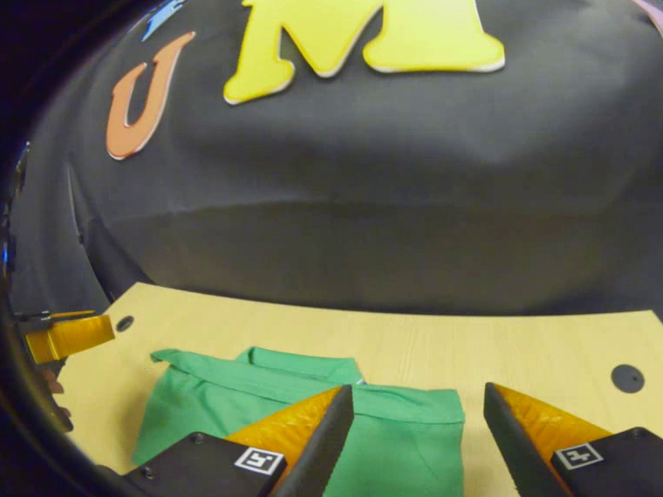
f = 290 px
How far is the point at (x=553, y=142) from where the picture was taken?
20.4 cm.

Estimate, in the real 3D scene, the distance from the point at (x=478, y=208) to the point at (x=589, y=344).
26.2 cm.

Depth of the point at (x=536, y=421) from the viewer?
6.9 cm.

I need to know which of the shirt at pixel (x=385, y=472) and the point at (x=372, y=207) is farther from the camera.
The point at (x=372, y=207).

